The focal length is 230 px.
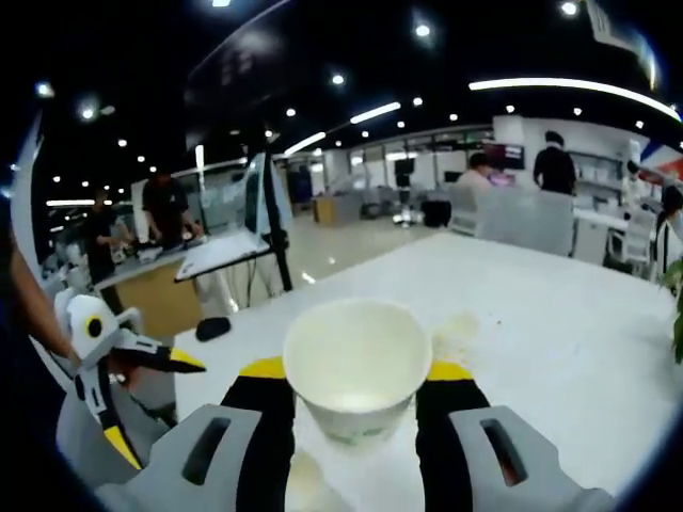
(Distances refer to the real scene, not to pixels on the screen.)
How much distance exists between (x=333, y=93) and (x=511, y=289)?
4.119 m

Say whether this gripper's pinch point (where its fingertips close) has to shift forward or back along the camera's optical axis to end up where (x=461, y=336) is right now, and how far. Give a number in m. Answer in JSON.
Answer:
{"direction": "forward", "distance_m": 0.144}

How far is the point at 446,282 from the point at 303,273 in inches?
96.89

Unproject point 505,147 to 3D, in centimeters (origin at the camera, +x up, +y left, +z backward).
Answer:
(136.5, -186.6, -204.4)

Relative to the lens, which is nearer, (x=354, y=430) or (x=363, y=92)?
(x=354, y=430)

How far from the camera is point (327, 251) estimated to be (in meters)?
3.619

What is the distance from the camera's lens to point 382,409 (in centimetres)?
6.8

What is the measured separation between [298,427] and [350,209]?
5.081 m

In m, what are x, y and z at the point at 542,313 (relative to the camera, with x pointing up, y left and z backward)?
(-0.125, -0.442, -0.376)

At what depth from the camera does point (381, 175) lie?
5228 mm

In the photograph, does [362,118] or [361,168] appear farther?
[361,168]

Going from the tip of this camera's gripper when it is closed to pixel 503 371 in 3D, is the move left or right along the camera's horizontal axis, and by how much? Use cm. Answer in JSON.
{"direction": "right", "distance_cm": 23.2}

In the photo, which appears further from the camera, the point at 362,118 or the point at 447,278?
the point at 362,118

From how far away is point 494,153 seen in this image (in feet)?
6.947

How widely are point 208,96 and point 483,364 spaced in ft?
3.236

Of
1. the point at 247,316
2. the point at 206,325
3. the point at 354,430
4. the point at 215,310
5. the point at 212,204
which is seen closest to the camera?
the point at 354,430

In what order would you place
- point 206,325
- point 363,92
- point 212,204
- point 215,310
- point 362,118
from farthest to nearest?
point 212,204
point 362,118
point 363,92
point 215,310
point 206,325

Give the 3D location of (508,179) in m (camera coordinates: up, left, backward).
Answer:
(0.987, -1.931, -2.185)

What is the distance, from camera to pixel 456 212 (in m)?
2.172

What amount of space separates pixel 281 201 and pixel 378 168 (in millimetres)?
4984

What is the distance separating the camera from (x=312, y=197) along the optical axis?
5.462 m

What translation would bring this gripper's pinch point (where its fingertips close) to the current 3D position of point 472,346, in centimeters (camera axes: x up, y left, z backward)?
(-10.2, -20.6, -22.0)

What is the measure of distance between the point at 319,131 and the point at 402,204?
9.261 ft

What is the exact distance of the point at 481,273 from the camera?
618mm

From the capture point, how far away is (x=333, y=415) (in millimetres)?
71

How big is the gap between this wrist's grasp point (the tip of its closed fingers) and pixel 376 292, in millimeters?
468

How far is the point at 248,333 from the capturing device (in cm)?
45.6
